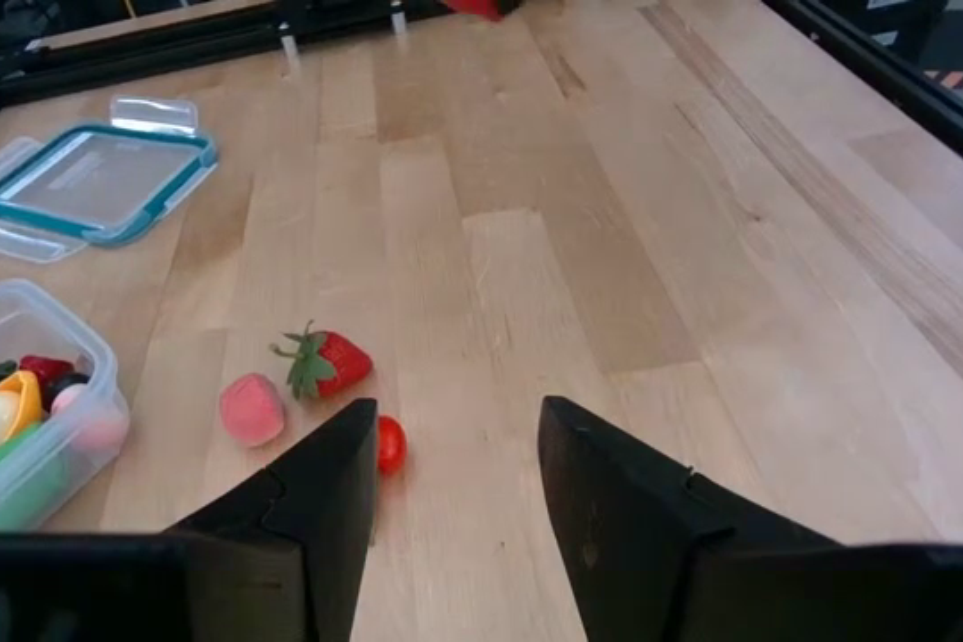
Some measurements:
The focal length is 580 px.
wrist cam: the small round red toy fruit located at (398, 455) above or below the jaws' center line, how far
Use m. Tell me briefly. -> It's 0.078 m down.
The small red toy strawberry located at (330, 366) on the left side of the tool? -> yes
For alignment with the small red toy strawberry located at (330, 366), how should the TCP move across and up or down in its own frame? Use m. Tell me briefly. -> The gripper should go 0.047 m left and 0.052 m down.
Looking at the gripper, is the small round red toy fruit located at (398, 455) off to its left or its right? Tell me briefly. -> Pretty sure it's left.
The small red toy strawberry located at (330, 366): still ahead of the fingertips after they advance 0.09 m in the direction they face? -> yes
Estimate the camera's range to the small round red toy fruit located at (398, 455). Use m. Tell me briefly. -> Depth: 0.242 m.
